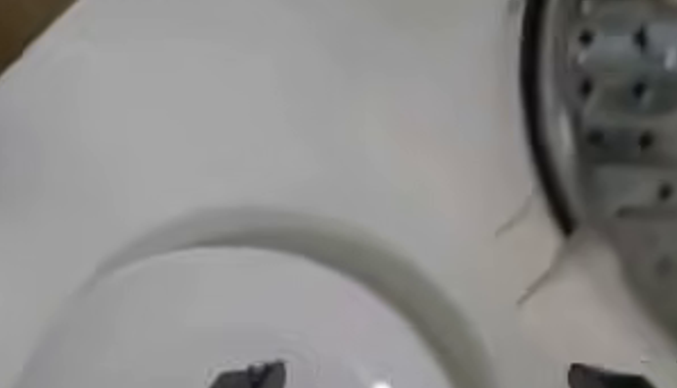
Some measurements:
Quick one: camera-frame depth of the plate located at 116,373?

~50.1 centimetres

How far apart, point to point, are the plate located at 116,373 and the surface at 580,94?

~34.8 centimetres

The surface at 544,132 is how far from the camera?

~31.8 centimetres

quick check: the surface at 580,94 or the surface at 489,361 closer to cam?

The surface at 580,94

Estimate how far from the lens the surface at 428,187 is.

~48.6 centimetres

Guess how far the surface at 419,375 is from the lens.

~47.0 centimetres

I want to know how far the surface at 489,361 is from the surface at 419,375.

~5.5 centimetres

